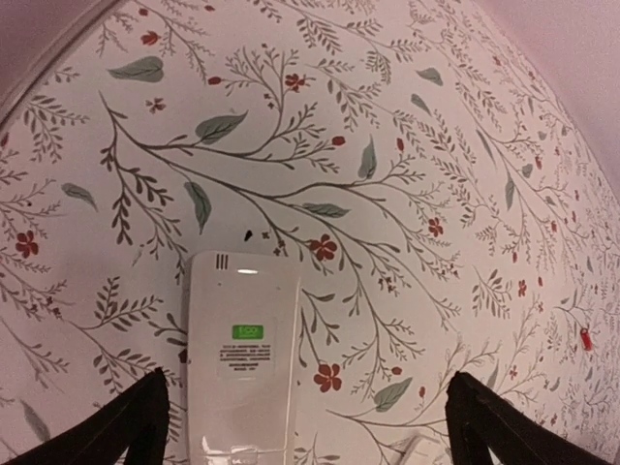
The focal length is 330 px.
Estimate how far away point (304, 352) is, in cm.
17.5
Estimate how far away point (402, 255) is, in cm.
20.9
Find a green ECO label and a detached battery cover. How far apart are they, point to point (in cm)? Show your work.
Green ECO label: at (242, 331), depth ≈ 14.6 cm
Detached battery cover: at (244, 294), depth ≈ 14.9 cm
Gap across the image ≈ 1.7 cm
Depth gap = 14.9 - 14.6 = 0.3 cm
Distance = sqrt(gap across the image^2 + depth gap^2) = sqrt(1.7^2 + 0.3^2) = 1.7 cm
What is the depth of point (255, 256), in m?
0.154
